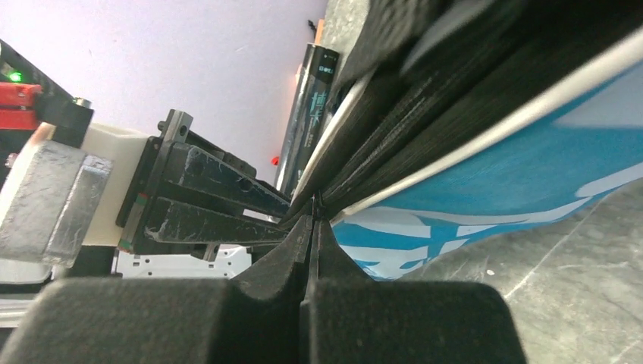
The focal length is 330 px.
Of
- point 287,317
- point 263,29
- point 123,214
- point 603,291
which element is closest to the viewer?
point 287,317

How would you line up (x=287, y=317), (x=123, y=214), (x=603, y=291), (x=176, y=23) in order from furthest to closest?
(x=176, y=23) → (x=603, y=291) → (x=123, y=214) → (x=287, y=317)

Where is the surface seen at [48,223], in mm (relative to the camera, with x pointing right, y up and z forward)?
(-97, -15, 113)

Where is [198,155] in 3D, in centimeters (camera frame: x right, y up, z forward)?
(-6.8, 1.3, 17.4)

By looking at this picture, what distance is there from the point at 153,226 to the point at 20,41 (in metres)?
0.707

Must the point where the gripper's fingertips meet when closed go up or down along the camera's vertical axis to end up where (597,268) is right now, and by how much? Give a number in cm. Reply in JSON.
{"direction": "down", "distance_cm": 4.7}

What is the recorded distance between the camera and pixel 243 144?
0.821 metres

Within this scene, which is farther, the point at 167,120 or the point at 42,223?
the point at 167,120

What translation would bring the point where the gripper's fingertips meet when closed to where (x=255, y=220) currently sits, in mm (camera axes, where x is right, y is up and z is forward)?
(-39, -6, 56)

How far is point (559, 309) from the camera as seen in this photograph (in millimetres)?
263

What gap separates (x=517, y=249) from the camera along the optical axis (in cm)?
29.9

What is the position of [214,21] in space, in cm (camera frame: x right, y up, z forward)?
(-25.1, 35.2, 72.3)

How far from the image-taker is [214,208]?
7.39 inches

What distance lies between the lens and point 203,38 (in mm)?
723

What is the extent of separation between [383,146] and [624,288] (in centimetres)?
24.3

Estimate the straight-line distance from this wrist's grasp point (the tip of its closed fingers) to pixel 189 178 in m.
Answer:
0.072

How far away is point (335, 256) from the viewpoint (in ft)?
0.307

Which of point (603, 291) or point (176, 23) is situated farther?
point (176, 23)

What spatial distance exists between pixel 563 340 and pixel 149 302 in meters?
0.326

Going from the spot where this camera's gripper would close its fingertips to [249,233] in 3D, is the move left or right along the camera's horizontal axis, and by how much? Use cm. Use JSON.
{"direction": "left", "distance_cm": 4.2}

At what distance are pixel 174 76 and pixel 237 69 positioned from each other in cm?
14.0

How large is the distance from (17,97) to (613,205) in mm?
345

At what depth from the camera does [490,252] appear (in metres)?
0.323

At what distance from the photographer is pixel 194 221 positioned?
17.8 centimetres

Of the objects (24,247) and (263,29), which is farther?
(263,29)

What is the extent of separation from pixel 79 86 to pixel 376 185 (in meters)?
0.767

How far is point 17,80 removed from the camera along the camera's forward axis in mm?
156
